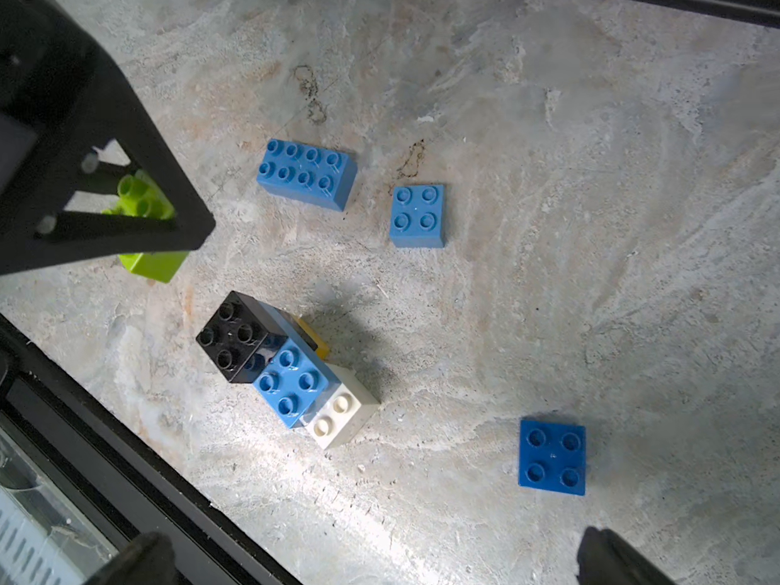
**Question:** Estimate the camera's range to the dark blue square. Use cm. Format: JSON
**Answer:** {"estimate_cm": 21.9}

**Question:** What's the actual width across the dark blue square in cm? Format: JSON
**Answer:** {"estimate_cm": 3.2}

